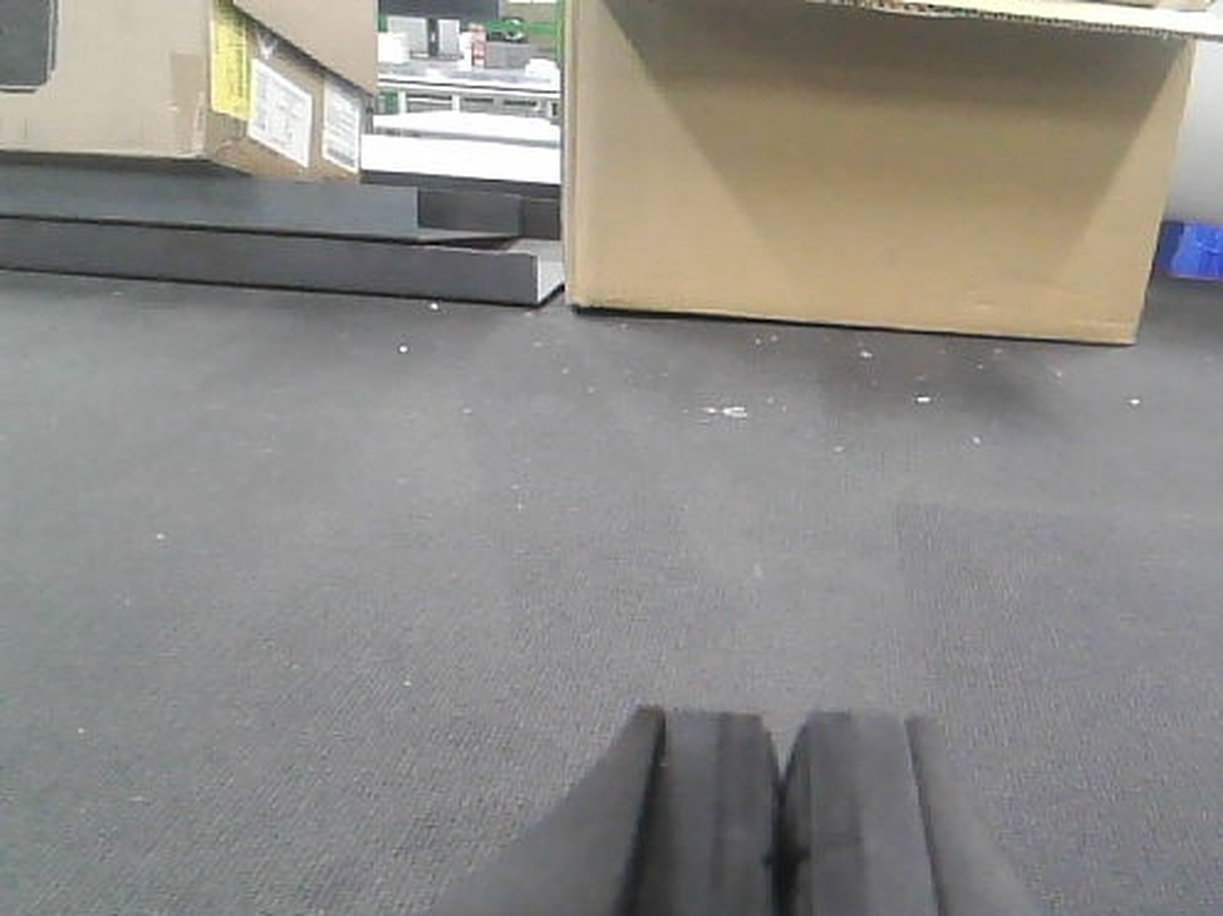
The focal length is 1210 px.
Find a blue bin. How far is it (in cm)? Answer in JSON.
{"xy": [1192, 251], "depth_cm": 129.9}
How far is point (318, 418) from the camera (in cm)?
65.3
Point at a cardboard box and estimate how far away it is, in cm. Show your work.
Pixel: (941, 165)
Edges: (567, 146), (1168, 175)
Size in the image = √((1168 - 567)² + (175 - 146)²) = 602 px
True size ≈ 43.6 cm
Depth = focal length × true size / size in the image = 1210 × 43.6 / 602 = 87.6 cm
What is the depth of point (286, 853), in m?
0.32
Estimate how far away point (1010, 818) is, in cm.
35.5
